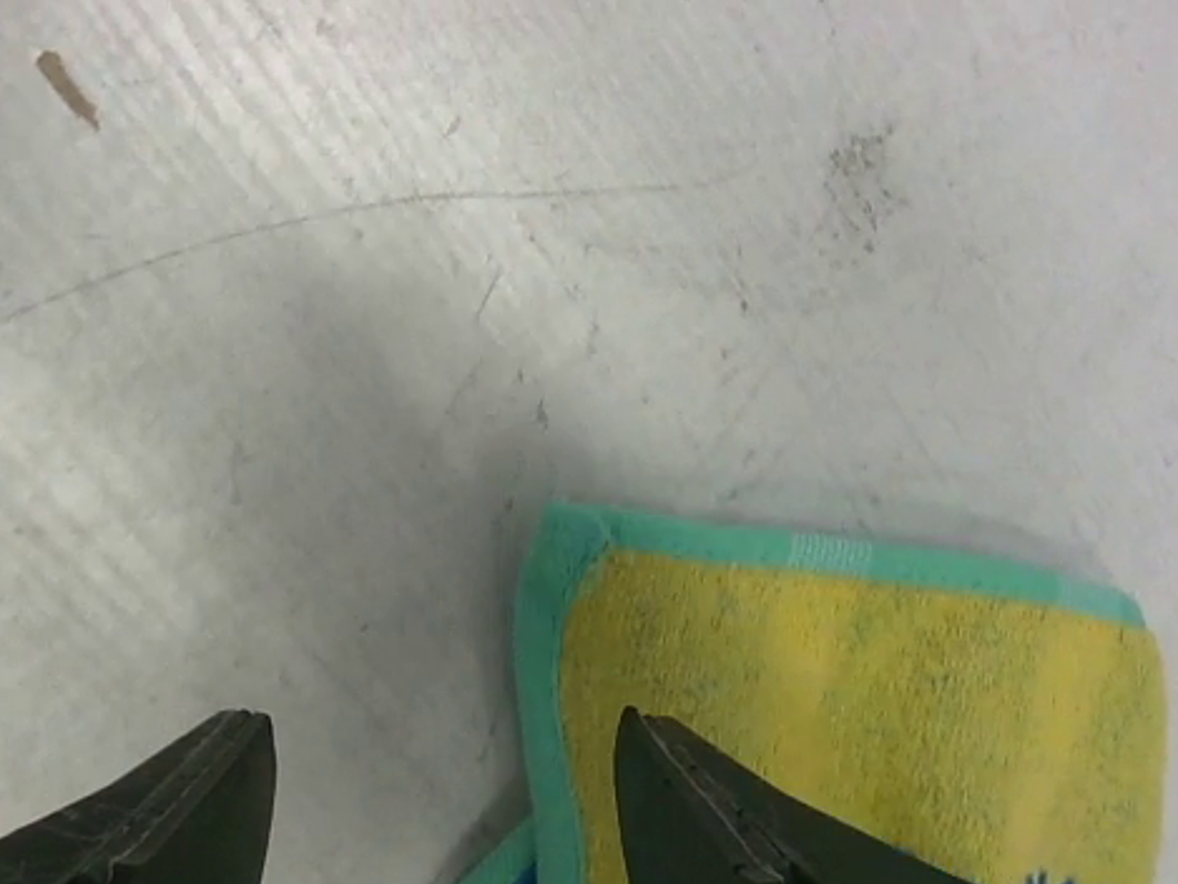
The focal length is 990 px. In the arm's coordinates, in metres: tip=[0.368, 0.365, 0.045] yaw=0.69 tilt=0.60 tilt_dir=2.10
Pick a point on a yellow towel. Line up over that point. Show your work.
Yellow towel: at (965, 706)
Going straight down, the gripper lands at: (407, 645)
Gap right in the image ≈ 0.098 m
Gap up in the image ≈ -0.008 m
Image right, in the arm's axes = (cos(yaw), sin(yaw)) = (cos(0.69), sin(0.69)) = (0.771, 0.637)
Image up, in the arm's axes = (-sin(yaw), cos(yaw)) = (-0.637, 0.771)
Move = gap right · image right + gap up · image up = 0.098 · (0.771, 0.637) + (-0.008) · (-0.637, 0.771) = (0.081, 0.056) m
Target = tip + move = (0.368, 0.365) + (0.081, 0.056) = (0.449, 0.421) m
Length of the move = √(0.081² + 0.056²) = 0.098 m
Lined up before the move (within 0.02 m)? 0.098 ≥ 0.02, so no
